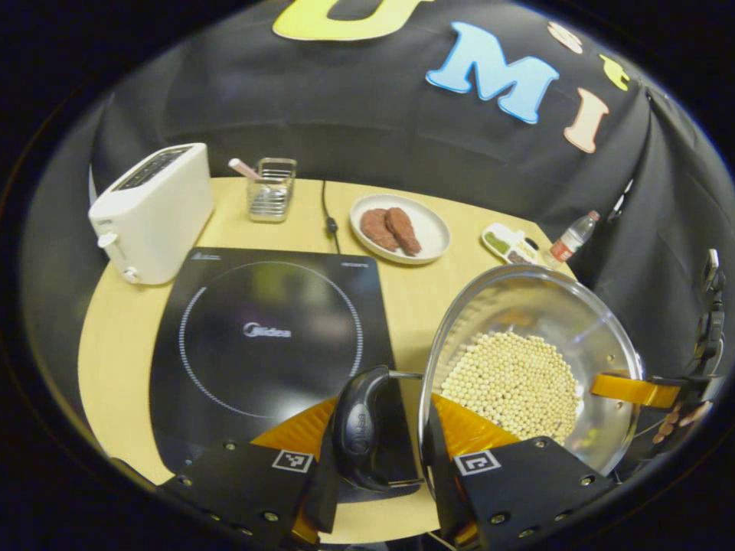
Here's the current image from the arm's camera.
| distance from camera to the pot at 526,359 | 19.8 centimetres |
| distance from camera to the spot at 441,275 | 33.5 centimetres |
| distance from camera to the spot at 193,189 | 26.1 centimetres |
